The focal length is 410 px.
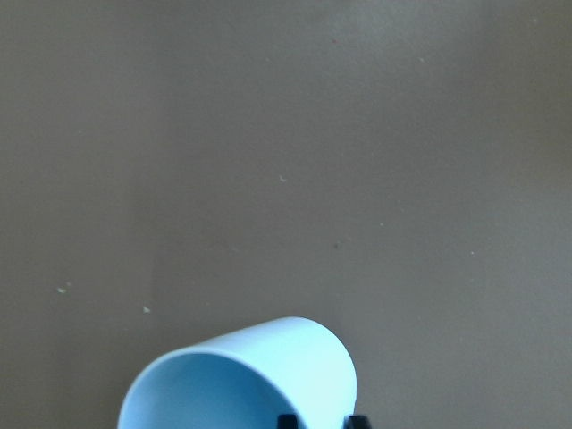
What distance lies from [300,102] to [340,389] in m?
0.139

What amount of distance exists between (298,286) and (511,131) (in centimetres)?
13.2

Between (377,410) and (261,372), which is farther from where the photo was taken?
(377,410)

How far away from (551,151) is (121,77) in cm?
22.2

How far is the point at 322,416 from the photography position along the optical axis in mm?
163

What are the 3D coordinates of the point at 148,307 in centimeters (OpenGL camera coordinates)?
(-7.2, -4.9, -21.5)

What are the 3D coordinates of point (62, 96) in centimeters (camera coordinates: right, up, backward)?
(-11.8, 6.1, -21.6)

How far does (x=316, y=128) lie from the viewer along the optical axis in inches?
8.28

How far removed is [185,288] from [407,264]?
11.4 centimetres

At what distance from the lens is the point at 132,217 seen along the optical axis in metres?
0.215

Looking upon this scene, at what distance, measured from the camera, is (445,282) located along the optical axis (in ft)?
0.685

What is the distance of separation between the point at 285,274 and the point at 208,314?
0.045 m

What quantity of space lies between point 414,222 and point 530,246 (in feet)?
0.193

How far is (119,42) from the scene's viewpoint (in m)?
0.214

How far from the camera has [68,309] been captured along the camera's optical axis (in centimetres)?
21.7

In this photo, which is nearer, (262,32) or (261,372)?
(261,372)

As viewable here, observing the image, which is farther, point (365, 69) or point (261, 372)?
point (365, 69)

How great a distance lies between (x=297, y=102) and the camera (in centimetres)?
21.1

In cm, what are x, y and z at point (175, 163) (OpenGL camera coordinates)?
(-5.8, 2.6, -21.4)

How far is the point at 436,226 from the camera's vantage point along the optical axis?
208 mm

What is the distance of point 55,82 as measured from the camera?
0.216 metres
